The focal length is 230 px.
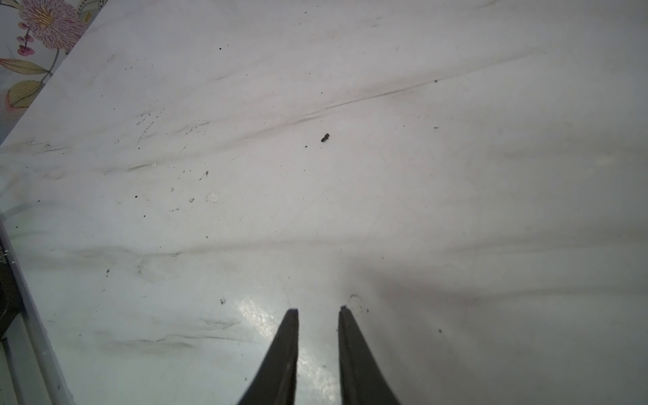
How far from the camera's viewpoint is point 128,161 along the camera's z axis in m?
0.251

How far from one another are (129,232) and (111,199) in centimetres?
5.7

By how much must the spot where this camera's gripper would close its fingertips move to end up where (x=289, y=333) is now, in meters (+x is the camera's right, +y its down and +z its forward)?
(-0.008, -0.005, -0.017)

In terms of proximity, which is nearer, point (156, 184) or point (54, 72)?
point (156, 184)

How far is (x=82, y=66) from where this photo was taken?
15.42 inches

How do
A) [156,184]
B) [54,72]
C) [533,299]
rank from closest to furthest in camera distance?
[533,299], [156,184], [54,72]

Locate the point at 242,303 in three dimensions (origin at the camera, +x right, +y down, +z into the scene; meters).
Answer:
(-0.049, 0.071, 0.153)

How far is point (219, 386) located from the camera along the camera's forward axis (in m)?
0.141

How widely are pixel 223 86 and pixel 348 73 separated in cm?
13.3

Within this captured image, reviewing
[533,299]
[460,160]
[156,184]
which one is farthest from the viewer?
[156,184]

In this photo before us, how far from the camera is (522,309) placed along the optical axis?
10.5 centimetres

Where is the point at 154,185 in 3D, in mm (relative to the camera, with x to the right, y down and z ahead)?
(-159, -5, 224)

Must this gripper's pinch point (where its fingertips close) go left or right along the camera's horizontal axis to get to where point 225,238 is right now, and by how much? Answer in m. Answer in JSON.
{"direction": "left", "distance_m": 0.068}

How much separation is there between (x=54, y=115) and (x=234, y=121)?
0.381 m

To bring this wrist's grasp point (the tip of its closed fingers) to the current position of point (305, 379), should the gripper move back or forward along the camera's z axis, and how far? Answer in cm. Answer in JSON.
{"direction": "forward", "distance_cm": 3.2}

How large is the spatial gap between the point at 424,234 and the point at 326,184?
6.8 centimetres

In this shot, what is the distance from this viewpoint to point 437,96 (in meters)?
0.151

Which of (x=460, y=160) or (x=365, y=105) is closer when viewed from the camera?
(x=460, y=160)

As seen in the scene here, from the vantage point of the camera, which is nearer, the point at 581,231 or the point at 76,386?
the point at 581,231

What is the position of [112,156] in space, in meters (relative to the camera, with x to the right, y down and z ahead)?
(-0.239, -0.037, 0.266)

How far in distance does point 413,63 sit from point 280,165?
12.1 centimetres

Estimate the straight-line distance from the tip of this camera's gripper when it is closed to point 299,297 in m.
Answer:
0.049

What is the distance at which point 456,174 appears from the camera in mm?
132

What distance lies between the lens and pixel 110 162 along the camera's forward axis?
0.867 ft

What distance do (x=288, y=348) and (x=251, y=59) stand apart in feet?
0.794

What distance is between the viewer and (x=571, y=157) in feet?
0.380

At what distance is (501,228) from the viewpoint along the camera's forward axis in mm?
117
